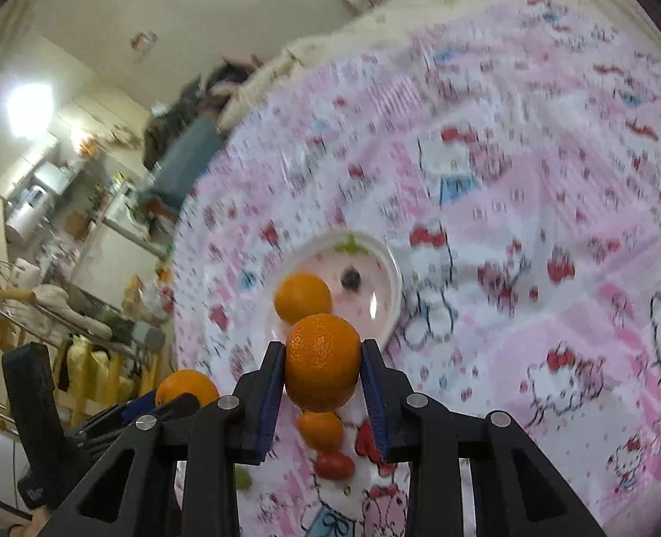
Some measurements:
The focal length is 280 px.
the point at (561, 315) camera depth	16.8 cm
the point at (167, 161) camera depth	58.1 cm
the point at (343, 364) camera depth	10.3 cm
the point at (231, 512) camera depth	4.0 cm
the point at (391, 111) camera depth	40.3 cm
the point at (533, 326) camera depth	18.2 cm
